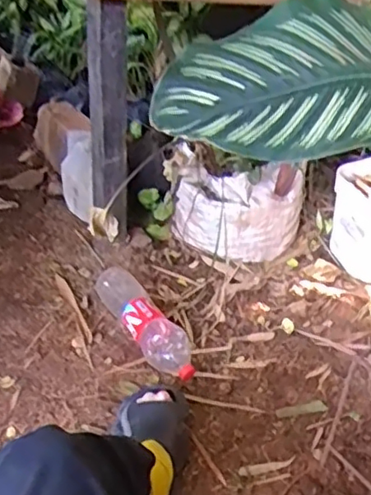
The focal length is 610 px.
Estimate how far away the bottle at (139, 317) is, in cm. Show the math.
Edges: (99, 275), (192, 376)
Real size ≈ 28.6 cm
Size in pixels = sqrt((192 - 99)^2 + (376 - 275)^2) = 137 px
Depth = focal length * real size / size in pixels = 610 * 28.6 / 137 = 127.3 cm
